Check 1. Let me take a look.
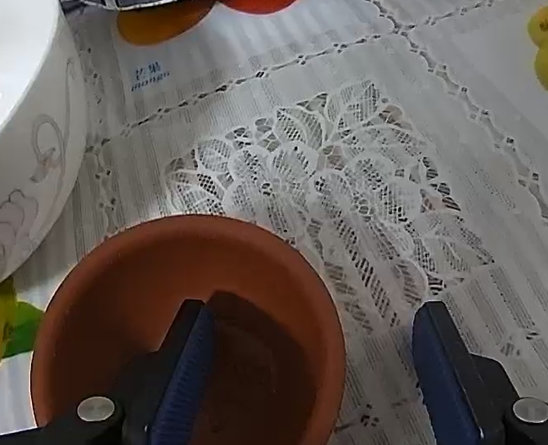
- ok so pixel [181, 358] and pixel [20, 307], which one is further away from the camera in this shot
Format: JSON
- {"value": "pixel [20, 307]"}
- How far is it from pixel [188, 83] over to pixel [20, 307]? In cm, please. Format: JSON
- {"value_cm": 10.0}
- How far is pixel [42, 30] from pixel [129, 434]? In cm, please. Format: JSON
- {"value_cm": 11.6}
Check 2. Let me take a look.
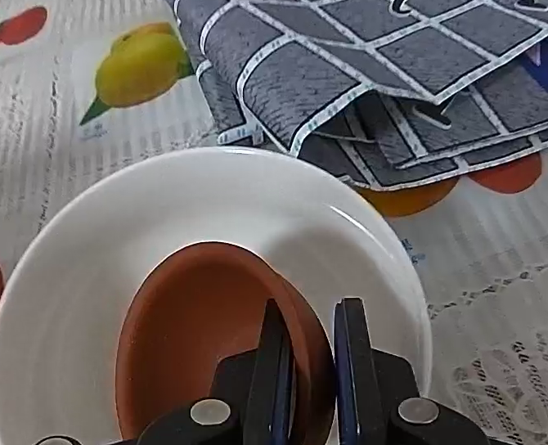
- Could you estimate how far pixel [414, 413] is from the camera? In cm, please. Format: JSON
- {"value_cm": 7.6}
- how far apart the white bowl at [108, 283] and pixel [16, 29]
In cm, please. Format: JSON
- {"value_cm": 28.7}
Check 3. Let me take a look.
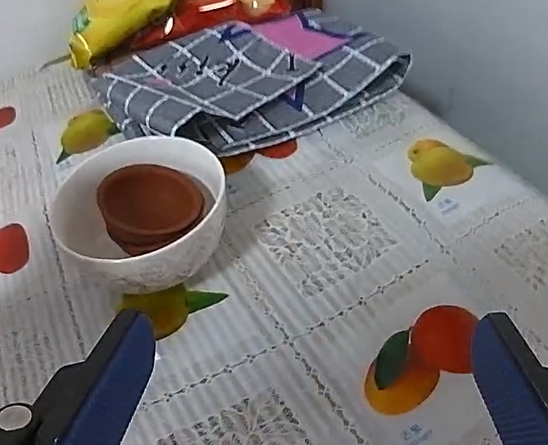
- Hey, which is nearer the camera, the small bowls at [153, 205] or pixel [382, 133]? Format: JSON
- {"value": "small bowls at [153, 205]"}
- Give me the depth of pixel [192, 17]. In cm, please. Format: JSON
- {"value_cm": 55.4}
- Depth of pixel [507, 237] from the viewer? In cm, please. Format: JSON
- {"value_cm": 32.6}
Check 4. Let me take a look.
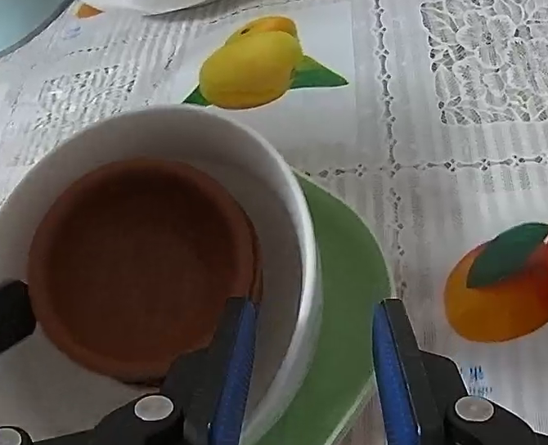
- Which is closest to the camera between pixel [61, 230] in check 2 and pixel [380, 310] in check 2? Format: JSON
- {"value": "pixel [380, 310] in check 2"}
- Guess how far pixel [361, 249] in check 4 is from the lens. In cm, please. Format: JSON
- {"value_cm": 15.9}
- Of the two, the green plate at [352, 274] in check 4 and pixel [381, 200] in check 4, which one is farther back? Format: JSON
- {"value": "pixel [381, 200] in check 4"}
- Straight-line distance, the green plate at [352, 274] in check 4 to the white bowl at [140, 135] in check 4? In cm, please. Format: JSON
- {"value_cm": 7.9}
